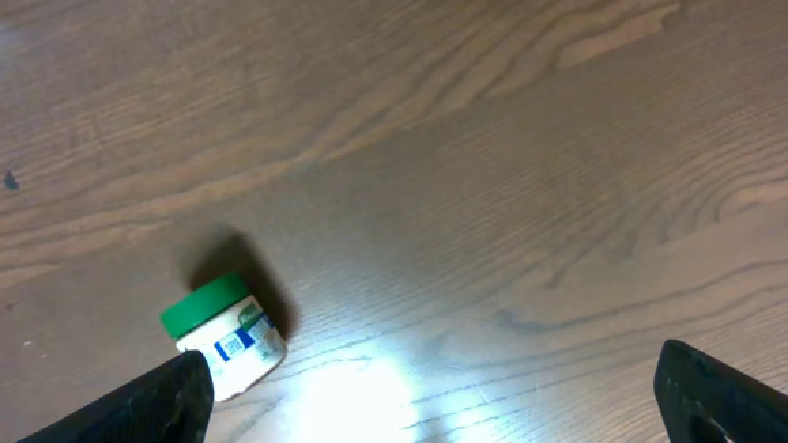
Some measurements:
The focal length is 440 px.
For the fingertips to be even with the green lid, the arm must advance 21.3 cm.
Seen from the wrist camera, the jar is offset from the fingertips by 15.2 cm to the left.
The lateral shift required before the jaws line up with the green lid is 15.8 cm to the left.
